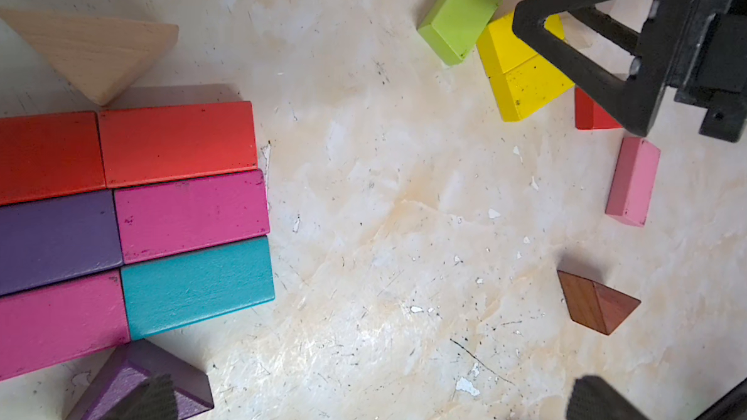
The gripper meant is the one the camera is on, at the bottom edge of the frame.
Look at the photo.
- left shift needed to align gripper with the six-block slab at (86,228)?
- yes
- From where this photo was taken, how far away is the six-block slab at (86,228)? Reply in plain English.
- In camera coordinates, the six-block slab at (86,228) has a depth of 162 mm.
